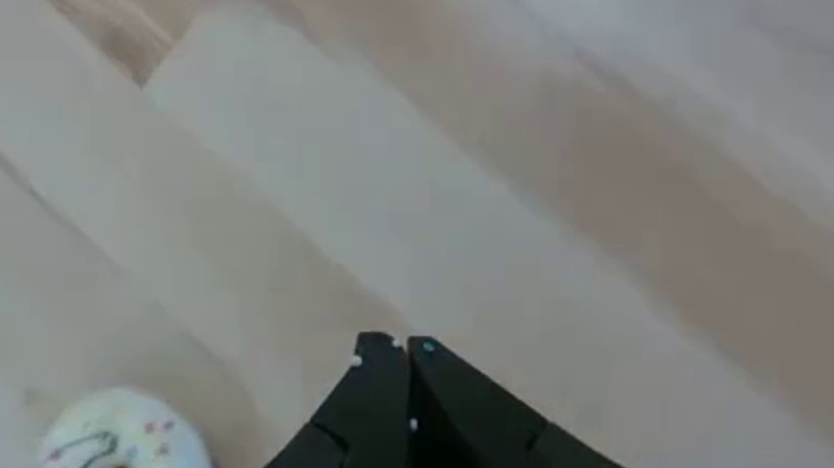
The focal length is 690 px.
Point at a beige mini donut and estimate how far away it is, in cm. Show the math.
Location: (120, 449)
Opposite edges: (39, 448), (205, 448)
Span in pixels = 205 − 39 = 166 px
Physical span ≈ 4.5 cm
Distance = focal length × physical span ÷ span in pixels = 690 × 4.5 ÷ 166 = 18.7 cm
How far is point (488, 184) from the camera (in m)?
0.171
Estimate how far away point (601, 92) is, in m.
0.164
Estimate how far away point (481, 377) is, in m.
0.088
